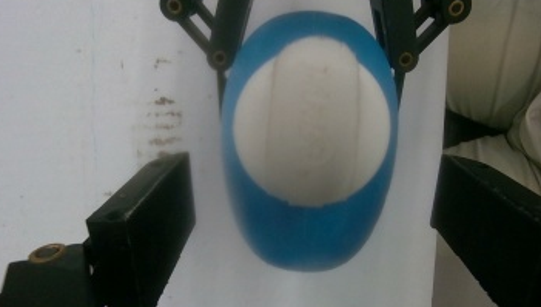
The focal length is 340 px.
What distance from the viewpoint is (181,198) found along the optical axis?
0.320 feet

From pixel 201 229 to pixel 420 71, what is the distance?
23.0 cm

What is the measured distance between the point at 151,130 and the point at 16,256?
0.558 feet

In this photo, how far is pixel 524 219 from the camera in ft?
0.224

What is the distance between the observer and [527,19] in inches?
14.72

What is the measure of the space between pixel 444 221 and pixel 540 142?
37.3cm

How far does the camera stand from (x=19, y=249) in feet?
0.994

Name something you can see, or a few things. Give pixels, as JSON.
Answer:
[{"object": "cap", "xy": [309, 122]}]

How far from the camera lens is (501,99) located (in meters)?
0.412

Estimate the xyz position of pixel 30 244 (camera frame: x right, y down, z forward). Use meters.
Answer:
(-0.215, 0.082, 0.302)

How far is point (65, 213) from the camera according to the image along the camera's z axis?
299 mm

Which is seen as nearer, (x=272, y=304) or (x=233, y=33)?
(x=233, y=33)

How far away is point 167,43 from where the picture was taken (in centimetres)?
28.7

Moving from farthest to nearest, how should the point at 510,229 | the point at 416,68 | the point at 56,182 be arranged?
the point at 56,182 > the point at 416,68 > the point at 510,229

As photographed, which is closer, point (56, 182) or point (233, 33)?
point (233, 33)

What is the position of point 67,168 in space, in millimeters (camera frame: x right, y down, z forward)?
(-178, 14, 297)

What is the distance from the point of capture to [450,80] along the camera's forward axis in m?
0.418

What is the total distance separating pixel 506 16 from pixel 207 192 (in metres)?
0.389
